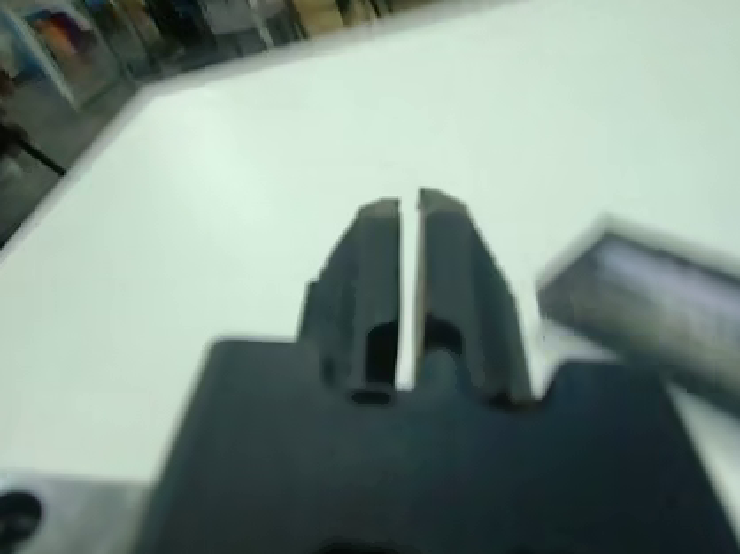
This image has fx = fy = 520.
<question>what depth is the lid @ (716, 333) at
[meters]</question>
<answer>about 0.182 m</answer>
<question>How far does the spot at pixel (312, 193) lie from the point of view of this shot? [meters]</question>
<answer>about 0.396 m</answer>
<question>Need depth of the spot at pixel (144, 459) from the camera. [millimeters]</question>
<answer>about 262 mm</answer>
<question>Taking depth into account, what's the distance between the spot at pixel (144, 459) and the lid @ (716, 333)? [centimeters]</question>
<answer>about 25.5 cm</answer>
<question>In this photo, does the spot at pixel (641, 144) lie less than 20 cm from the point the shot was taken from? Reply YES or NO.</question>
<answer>NO</answer>
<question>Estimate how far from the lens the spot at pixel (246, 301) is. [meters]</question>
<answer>about 0.325 m</answer>
